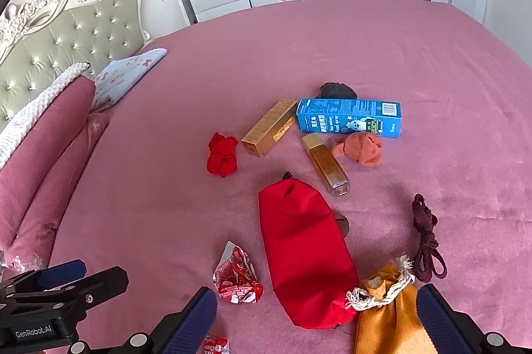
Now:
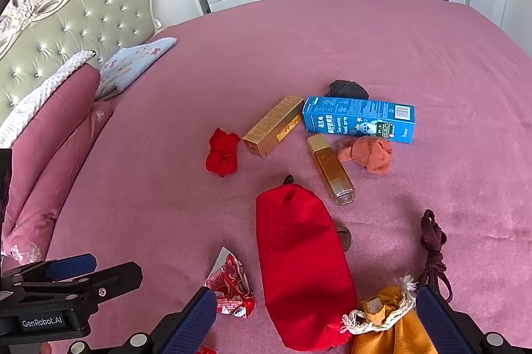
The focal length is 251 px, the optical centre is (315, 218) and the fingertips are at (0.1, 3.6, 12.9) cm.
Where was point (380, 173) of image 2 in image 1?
[372, 165]
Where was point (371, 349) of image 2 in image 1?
[376, 323]
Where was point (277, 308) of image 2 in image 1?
[285, 291]
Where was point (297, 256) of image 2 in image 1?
[300, 243]
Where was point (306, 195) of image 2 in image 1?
[305, 187]
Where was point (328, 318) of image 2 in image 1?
[333, 296]
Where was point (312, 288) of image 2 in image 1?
[316, 271]
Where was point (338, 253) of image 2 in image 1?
[337, 239]
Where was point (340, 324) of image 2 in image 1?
[345, 300]
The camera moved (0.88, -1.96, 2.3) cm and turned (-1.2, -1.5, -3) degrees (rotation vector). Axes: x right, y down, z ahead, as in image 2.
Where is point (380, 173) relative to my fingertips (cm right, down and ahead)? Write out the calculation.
Same point in image 1: (372, 165)
Lens distortion: small
With the camera's turn undone = (372, 165) rotated by (1.2, 1.5, 3) degrees = (382, 162)
Shift in y = 162 - 173 = -11 px
Pixels from centre = 162 - 218 = -56 px
Depth = (focal length × move down - pixels from centre × move ahead) / shift = (251 × (-1.96) - (-56) × 2.3) / (-11) = (-491.96 - (-128.8)) / (-11) = -363.16 / (-11) = 33.0 cm
Right of the camera ≈ 8.9 cm
Down from the camera ≈ -6.1 cm
Offset = (right, down, depth) - fingertips = (8.9, -6.1, 33.0) - (0.1, 3.6, 12.9) = (8.8, -9.7, 20.1) cm
If I closed now, would that point be between the fingertips? no
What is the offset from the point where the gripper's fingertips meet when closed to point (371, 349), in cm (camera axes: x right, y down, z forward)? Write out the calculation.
Same point in image 1: (376, 323)
Lens distortion: too large to triangulate
Depth by eye ≈ 21.2 cm
Right of the camera ≈ 5.4 cm
Down from the camera ≈ 12.5 cm
Offset = (right, down, depth) - fingertips = (5.4, 12.5, 21.2) - (0.1, 3.6, 12.9) = (5.3, 8.9, 8.3) cm
If I closed now, would that point be between the fingertips? no
